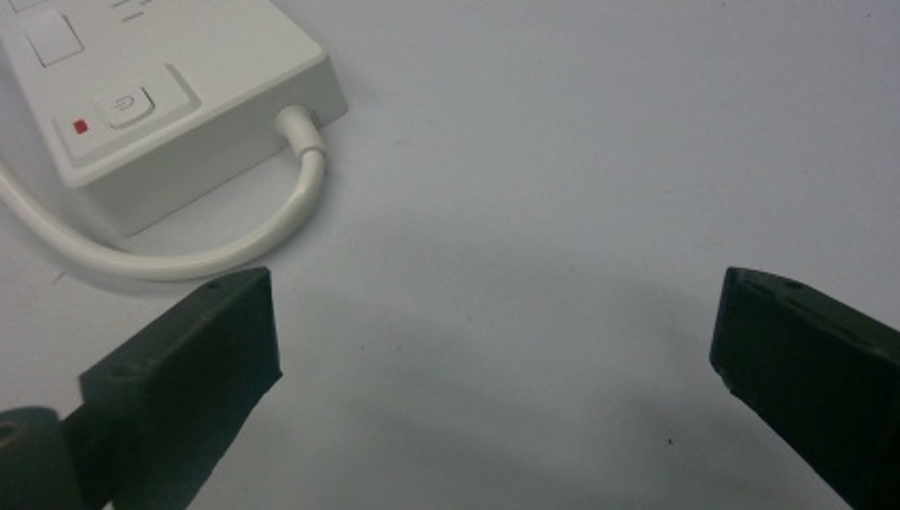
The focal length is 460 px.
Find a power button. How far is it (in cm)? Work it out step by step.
Position in the image: (126, 105)
Edges: (104, 116), (146, 91)
Apparent size = √((146 − 104)² + (116 − 91)²) = 49 px
Real size ≈ 1.4 cm
Depth = focal length × real size ÷ apparent size = 460 × 1.4 ÷ 49 = 13.1 cm
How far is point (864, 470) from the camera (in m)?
0.063
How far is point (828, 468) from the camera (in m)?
0.068
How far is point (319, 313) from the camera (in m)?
0.128
